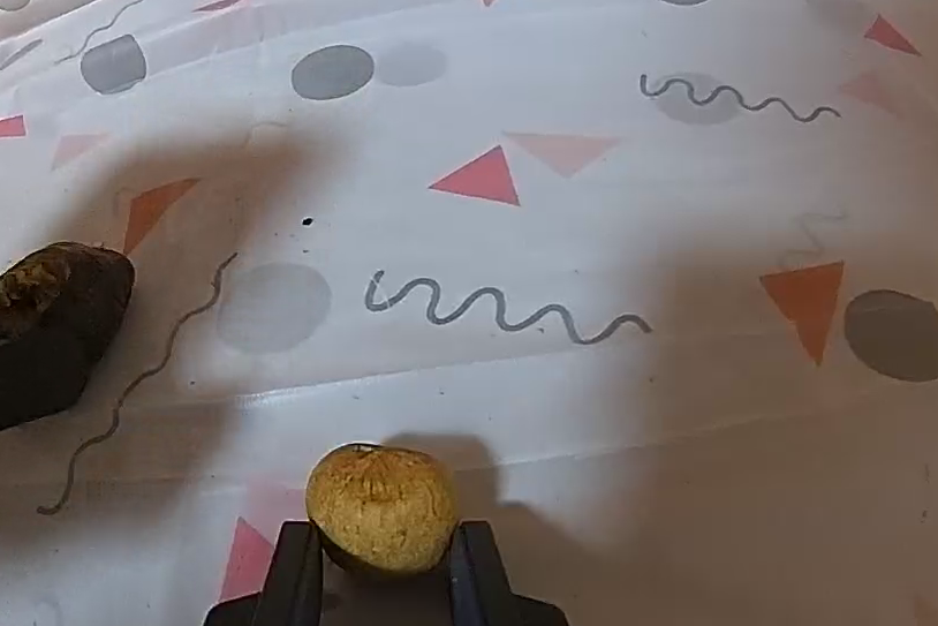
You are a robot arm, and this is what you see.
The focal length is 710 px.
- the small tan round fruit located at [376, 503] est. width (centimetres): 2.6
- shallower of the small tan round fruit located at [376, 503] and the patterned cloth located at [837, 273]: small tan round fruit
